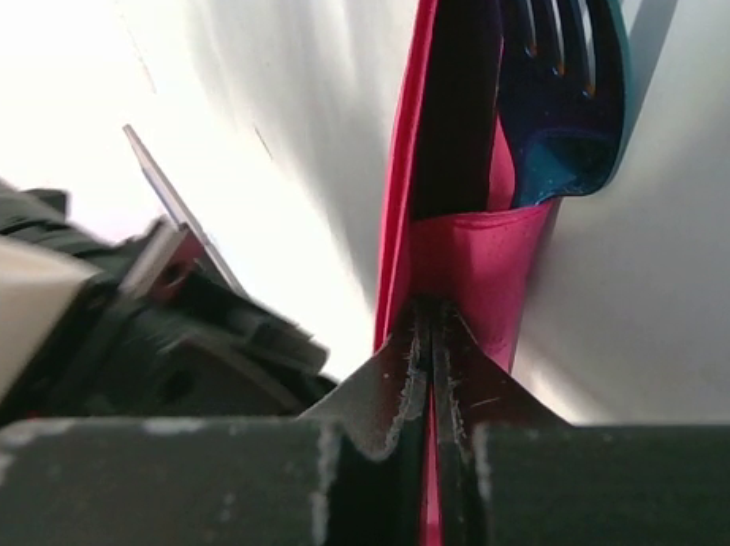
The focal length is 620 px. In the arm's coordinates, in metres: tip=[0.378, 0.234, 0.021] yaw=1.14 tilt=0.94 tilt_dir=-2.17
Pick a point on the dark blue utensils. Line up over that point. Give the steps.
Dark blue utensils: pixel (553, 43)
Where the gripper would land: (466, 287)
Error right in the picture: about 0.023 m
Error up in the picture: about 0.074 m
Picture right, in the arm's axes = (cos(yaw), sin(yaw)) = (cos(1.14), sin(1.14)) = (0.418, 0.909)
Picture up, in the arm's axes = (-sin(yaw), cos(yaw)) = (-0.909, 0.418)
Move = error right * picture right + error up * picture up = 0.023 * (0.418, 0.909) + 0.074 * (-0.909, 0.418) = (-0.058, 0.052) m
Target = tip + move = (0.378, 0.234) + (-0.058, 0.052) = (0.320, 0.286) m
Length of the move = sqrt((-0.058)^2 + 0.052^2) = 0.078 m
Lined up before moving (within 0.02 m)? 0.078 >= 0.02, so no
